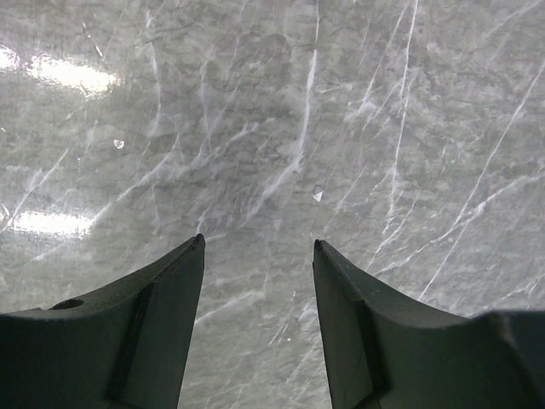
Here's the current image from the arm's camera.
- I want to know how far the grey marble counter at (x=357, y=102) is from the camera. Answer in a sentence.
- Its depth is about 30.4 centimeters.
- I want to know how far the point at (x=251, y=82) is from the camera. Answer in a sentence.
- Its depth is about 26.4 centimeters.
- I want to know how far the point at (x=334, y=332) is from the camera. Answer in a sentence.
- Its depth is about 10.5 centimeters.
